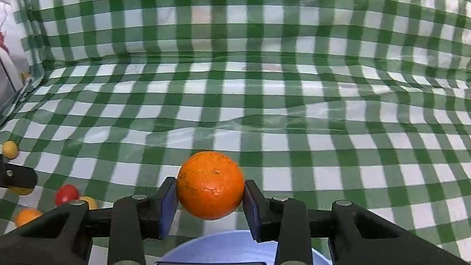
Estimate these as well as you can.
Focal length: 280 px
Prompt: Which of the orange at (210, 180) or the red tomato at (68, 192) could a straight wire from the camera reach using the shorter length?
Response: The orange.

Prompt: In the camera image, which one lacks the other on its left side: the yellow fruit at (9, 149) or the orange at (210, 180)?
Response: The yellow fruit.

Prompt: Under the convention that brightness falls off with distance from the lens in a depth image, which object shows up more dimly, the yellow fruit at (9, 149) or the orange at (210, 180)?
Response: The yellow fruit.

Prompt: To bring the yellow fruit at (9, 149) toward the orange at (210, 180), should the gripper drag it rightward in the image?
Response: Yes.

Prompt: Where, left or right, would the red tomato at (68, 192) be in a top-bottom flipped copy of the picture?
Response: Left.

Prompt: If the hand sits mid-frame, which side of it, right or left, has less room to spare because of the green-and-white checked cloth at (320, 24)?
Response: Right.

